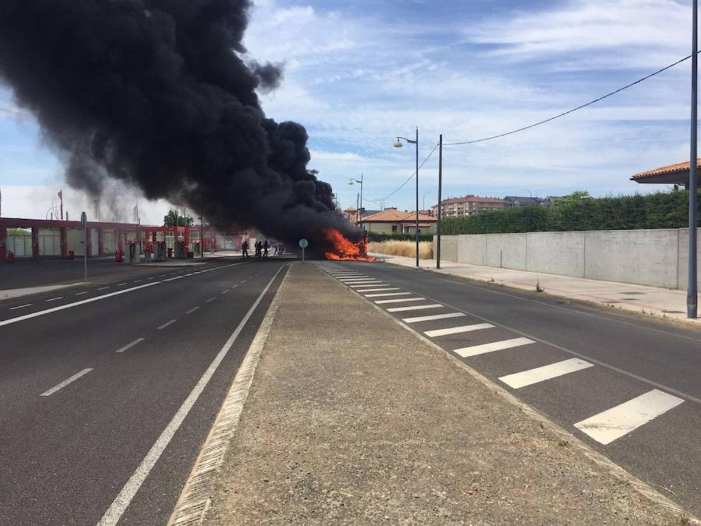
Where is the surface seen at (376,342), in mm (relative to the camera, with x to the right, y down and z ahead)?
(380, 1157, 8211)

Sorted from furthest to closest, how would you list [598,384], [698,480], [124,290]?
[124,290] > [598,384] > [698,480]

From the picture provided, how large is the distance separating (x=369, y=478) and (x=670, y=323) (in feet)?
36.0

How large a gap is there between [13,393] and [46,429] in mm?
1531

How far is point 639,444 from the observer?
14.7ft

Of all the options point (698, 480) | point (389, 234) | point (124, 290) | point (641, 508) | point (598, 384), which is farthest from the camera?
point (389, 234)

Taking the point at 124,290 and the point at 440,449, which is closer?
the point at 440,449

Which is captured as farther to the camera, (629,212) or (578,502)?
(629,212)

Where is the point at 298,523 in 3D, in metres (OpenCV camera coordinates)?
(-0.27, 1.34, 2.88)

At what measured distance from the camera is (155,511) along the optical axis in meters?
3.26

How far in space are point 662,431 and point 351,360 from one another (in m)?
3.37

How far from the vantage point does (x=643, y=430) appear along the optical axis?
4828mm

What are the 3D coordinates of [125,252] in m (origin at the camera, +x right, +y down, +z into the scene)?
(-17.13, -0.78, 42.84)

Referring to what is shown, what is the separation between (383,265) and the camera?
39.6 m

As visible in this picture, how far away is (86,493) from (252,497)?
118 centimetres

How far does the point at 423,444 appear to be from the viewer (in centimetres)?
398

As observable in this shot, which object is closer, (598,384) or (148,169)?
(598,384)

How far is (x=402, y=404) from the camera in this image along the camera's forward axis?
4.99m

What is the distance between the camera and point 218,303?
1485cm

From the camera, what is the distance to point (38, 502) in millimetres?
3391

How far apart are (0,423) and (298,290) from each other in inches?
484

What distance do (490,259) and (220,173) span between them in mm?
22979

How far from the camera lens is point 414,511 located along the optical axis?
3000mm
